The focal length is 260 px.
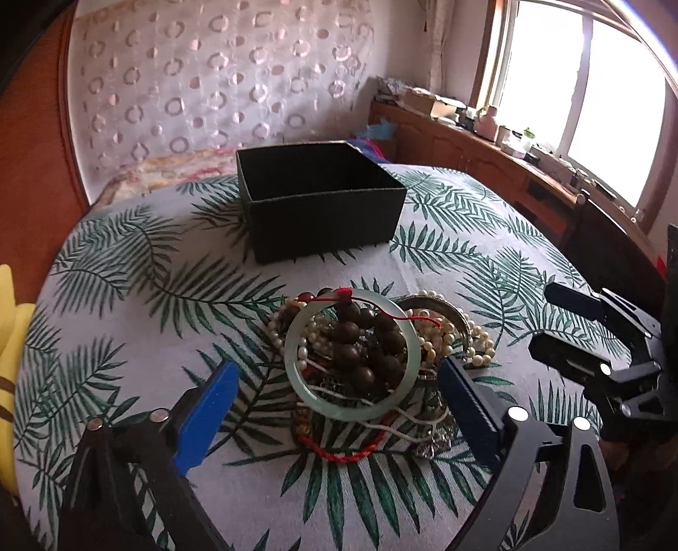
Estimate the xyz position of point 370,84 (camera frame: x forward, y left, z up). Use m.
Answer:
(1.680, -0.264, 1.713)

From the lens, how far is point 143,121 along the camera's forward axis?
1172mm

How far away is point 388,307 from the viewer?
141 millimetres

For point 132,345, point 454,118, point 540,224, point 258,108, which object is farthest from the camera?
point 258,108

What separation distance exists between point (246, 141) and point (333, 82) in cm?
83.2

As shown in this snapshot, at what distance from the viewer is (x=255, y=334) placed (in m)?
0.156

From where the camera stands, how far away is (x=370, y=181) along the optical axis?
0.237 meters

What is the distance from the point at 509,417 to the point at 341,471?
0.086 metres

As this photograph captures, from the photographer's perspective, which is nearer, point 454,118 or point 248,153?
point 248,153

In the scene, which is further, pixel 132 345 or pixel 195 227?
pixel 195 227

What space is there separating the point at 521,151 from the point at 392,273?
59.14 inches

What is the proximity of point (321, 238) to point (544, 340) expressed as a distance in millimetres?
169

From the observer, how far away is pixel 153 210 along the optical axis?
0.788 feet

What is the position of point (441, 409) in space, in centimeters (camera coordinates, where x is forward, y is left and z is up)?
(12.9, -5.9, -6.9)

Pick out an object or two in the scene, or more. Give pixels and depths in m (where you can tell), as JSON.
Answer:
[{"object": "open black box", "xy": [318, 199], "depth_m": 0.172}, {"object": "red braided bracelet", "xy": [339, 454]}, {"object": "red cord", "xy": [392, 315]}, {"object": "pale green jade bangle", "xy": [353, 354]}, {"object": "palm-leaf bedspread", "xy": [127, 297], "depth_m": 0.158}]

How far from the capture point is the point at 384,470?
10.9 cm

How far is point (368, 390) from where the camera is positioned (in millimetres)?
129

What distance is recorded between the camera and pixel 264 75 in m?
1.363
